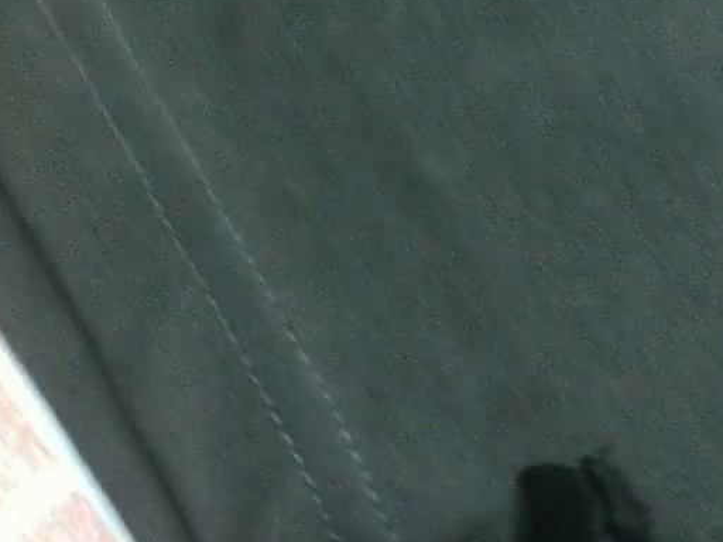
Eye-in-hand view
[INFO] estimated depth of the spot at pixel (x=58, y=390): 15.4 centimeters
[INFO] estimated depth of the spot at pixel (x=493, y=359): 15.2 centimeters
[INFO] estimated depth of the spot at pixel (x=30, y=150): 15.2 centimeters
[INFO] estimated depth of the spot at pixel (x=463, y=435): 15.3 centimeters
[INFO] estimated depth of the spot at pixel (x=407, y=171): 15.2 centimeters
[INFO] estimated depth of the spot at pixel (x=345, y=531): 15.3 centimeters
